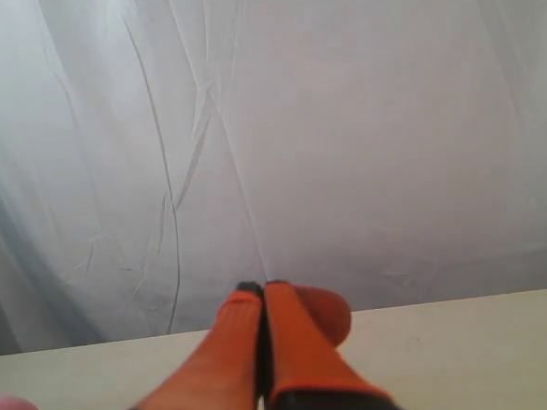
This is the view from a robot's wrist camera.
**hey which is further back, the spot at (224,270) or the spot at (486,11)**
The more distant is the spot at (224,270).

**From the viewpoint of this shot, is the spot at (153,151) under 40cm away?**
no

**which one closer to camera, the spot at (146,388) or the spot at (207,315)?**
The spot at (146,388) is nearer.

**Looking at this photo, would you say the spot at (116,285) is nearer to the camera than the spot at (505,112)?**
no

